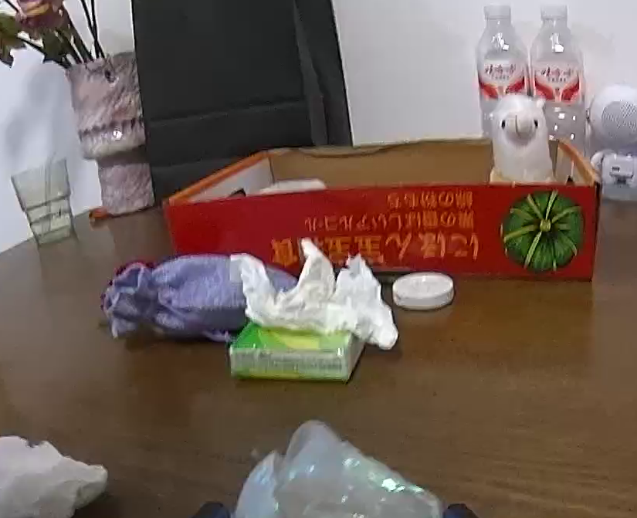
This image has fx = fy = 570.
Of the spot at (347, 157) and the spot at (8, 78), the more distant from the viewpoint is the spot at (8, 78).
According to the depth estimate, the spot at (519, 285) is 0.37 metres from the camera.
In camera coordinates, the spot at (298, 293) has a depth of 0.30 metres.
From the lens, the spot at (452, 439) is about 0.23 metres away.
